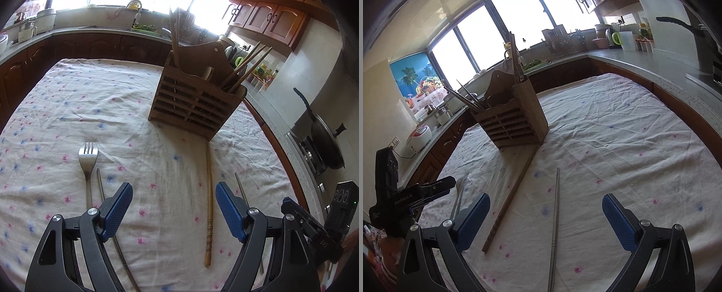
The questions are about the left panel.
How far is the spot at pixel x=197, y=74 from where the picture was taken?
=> 24.0 centimeters
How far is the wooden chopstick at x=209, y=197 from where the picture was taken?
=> 20.1 centimeters
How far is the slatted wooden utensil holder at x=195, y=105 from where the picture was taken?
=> 23.7 centimeters
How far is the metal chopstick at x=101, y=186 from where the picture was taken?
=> 15.4 centimeters
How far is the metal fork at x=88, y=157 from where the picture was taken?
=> 15.8 centimeters
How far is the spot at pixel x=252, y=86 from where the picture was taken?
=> 83.6 centimeters
